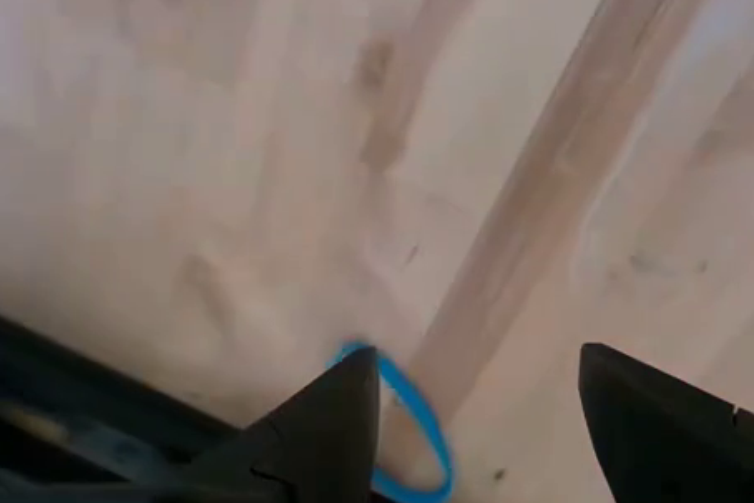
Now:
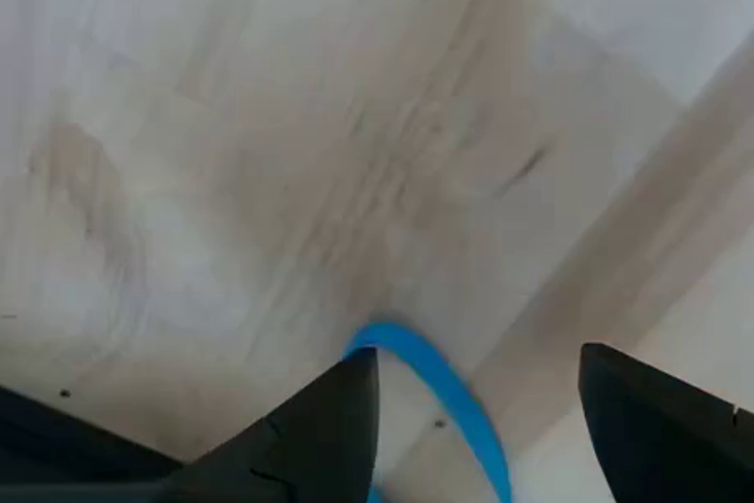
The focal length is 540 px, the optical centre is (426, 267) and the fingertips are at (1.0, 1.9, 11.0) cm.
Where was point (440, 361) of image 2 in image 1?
[387, 361]
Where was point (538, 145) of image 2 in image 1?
[414, 244]
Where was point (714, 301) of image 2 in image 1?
[536, 317]
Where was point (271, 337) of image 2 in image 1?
[299, 356]
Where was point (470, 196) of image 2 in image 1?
[387, 272]
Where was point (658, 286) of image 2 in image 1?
[499, 310]
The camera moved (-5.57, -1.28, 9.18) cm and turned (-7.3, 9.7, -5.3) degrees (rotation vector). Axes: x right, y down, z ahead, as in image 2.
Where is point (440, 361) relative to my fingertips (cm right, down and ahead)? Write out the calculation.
Same point in image 1: (387, 361)
Lens distortion: small
Corrected for the turn = (387, 361) rotated by (7.3, -9.7, 5.3) degrees = (289, 285)
Disparity in x = 289 - 440 = -151 px
Pixels from centre = 289 - 426 = -137 px
Depth = (focal length · move right - pixels from centre · move ahead) / disparity = (540 · (-5.57) - (-137) · 9.18) / (-151) = (-3007.8 - (-1257.66)) / (-151) = -1750.14 / (-151) = 11.6 cm
Right of the camera = (x - centre x) · depth / focal length = (440 - 426) · 11.6 / 540 = 0.3 cm
Down from the camera = (y - centre y) · depth / focal length = (361 - 267) · 11.6 / 540 = 2.0 cm
Offset = (right, down, depth) - fingertips = (0.3, 2.0, 11.6) - (1.0, 1.9, 11.0) = (-0.7, 0.1, 0.6) cm
Between the fingers? maybe
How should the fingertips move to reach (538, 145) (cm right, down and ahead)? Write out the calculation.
Same point in image 1: (414, 244)
Lens distortion: small
Corrected for the turn = (414, 244) rotated by (7.3, -9.7, 5.3) degrees = (326, 168)
Disparity in x = 326 - 538 = -212 px
Pixels from centre = 326 - 426 = -100 px
Depth = (focal length · move right - pixels from centre · move ahead) / disparity = (540 · (-5.57) - (-100) · 9.18) / (-212) = (-3007.8 - (-918)) / (-212) = -2089.8 / (-212) = 9.9 cm
Right of the camera = (x - centre x) · depth / focal length = (538 - 426) · 9.9 / 540 = 2.1 cm
Down from the camera = (y - centre y) · depth / focal length = (145 - 267) · 9.9 / 540 = -2.2 cm
Offset = (right, down, depth) - fingertips = (2.1, -2.2, 9.9) - (1.0, 1.9, 11.0) = (1.1, -4.1, -1.1) cm
Between the fingers? no
